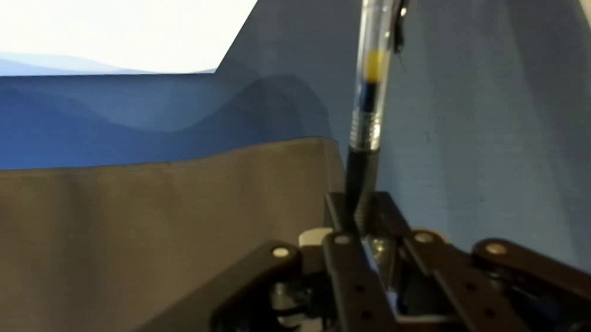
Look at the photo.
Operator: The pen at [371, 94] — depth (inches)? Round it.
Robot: The depth of the pen at [371, 94] is 6 inches.
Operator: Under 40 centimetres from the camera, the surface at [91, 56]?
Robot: no
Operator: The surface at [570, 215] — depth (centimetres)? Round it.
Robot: The surface at [570, 215] appears at a camera distance of 86 centimetres.
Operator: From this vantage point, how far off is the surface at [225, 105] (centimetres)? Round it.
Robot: The distance between the lens and the surface at [225, 105] is 60 centimetres.
